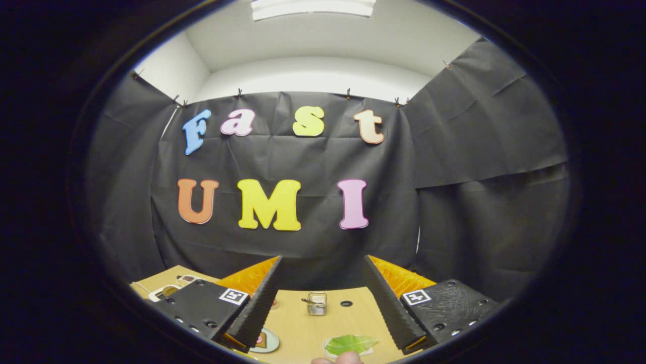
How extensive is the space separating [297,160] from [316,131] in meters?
0.23

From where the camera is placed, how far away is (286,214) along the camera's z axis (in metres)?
0.85

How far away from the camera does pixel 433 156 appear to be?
0.76 metres

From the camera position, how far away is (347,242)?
34.03 inches

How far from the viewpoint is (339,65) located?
1.11 meters

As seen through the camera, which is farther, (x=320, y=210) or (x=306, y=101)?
(x=306, y=101)

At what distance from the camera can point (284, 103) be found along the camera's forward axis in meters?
0.93

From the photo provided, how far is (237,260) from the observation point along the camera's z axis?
0.74 m

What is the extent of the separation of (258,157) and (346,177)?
51.8cm

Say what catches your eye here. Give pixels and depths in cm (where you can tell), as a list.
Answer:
- round plate [271,341]
- small white tray [328,349]
- small silver toaster [317,303]: 47.5 cm
- wooden table [348,321]

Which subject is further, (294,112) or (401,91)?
(401,91)

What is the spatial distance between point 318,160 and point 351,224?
17.93 inches

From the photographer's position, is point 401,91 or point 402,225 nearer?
point 402,225

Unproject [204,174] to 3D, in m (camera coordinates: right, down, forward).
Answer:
(-0.769, -0.077, 0.797)

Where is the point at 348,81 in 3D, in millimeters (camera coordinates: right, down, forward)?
(170, -954, 1049)

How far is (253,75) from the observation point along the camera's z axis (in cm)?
96.3

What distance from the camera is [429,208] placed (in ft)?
2.56

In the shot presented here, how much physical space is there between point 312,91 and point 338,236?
43.43 inches
